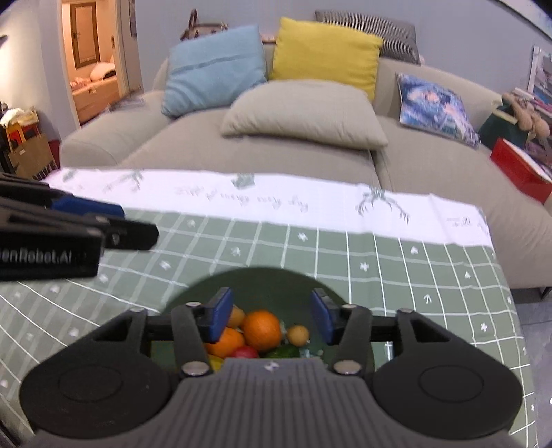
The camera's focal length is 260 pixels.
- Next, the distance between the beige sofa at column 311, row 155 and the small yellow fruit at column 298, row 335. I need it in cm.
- 46.1 centimeters
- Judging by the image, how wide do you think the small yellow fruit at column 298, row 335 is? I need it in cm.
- 2.4 centimeters
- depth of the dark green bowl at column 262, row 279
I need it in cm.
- 25.7 centimeters
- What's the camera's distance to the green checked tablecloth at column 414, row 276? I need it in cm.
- 33.9 centimeters
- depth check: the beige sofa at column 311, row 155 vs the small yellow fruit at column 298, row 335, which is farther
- the beige sofa
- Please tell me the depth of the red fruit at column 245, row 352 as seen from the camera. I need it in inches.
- 8.7 inches
